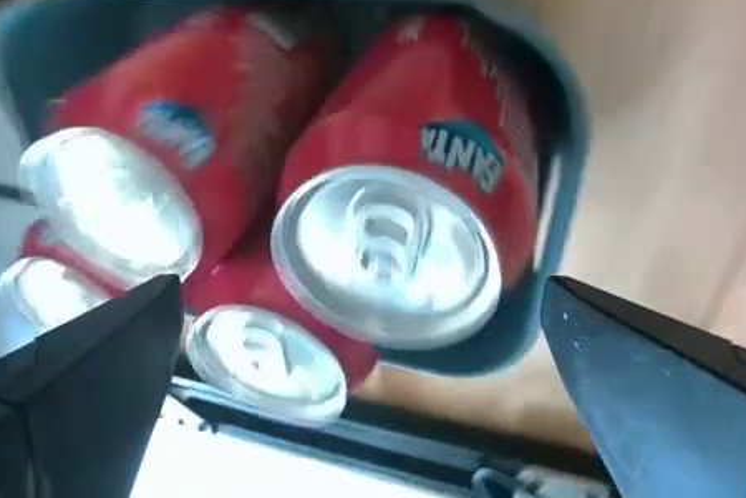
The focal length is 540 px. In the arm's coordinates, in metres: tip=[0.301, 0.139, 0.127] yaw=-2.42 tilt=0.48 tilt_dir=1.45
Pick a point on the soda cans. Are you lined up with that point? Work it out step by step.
Soda cans: at (387, 259)
Where the gripper would land: (391, 237)
Gap right in the image ≈ 0.000 m
Gap up in the image ≈ -0.006 m
Image right, in the arm's axes = (cos(yaw), sin(yaw)) = (cos(-2.42), sin(-2.42)) = (-0.751, -0.661)
Image up, in the arm's axes = (-sin(yaw), cos(yaw)) = (0.661, -0.751)
Move = gap right * image right + gap up * image up = 0.000 * (-0.751, -0.661) + (-0.006) * (0.661, -0.751) = (-0.004, 0.005) m
Target = tip + move = (0.301, 0.139) + (-0.004, 0.005) = (0.297, 0.144) m
Distance to move = sqrt((-0.004)^2 + 0.005^2) = 0.006 m
Lined up (within 0.02 m)? 0.006 < 0.02, so yes
